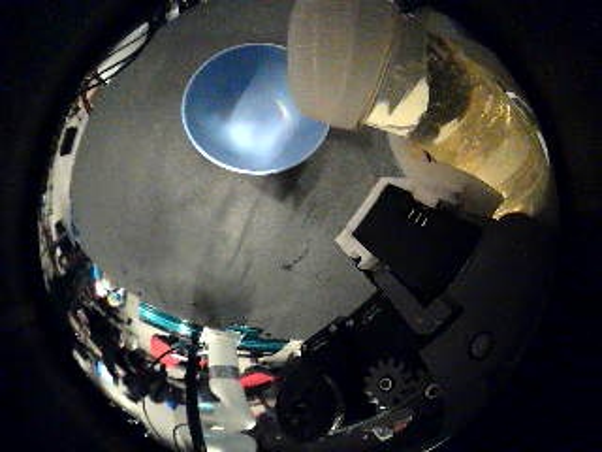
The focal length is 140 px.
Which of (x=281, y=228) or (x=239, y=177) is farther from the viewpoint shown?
(x=281, y=228)

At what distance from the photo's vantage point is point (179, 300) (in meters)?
0.21

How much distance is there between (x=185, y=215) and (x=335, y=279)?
0.31 meters

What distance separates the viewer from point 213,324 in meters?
0.24

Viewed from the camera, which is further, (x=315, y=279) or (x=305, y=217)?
(x=315, y=279)

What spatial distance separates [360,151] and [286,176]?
14.6 centimetres

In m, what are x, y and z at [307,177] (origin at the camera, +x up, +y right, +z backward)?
(0.071, 0.014, -0.225)

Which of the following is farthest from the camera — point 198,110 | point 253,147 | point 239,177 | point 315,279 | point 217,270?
point 315,279

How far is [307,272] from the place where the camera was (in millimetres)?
274

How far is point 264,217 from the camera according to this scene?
22.1 centimetres

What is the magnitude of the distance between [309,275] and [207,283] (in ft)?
0.62

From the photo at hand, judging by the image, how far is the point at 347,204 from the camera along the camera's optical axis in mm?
260

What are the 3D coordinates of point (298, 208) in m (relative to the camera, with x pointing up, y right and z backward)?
(0.024, 0.000, -0.234)

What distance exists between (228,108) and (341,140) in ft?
0.59

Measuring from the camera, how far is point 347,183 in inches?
9.77

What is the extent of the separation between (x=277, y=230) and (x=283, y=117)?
0.17 meters

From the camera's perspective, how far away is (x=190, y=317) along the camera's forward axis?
0.730ft

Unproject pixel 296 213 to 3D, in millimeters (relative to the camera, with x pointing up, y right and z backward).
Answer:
(15, -3, -235)

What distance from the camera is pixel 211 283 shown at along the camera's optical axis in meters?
0.22

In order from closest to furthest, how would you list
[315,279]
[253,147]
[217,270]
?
[253,147]
[217,270]
[315,279]

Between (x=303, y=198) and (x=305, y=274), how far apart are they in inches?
5.70

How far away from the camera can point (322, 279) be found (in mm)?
292

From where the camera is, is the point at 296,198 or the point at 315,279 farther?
the point at 315,279
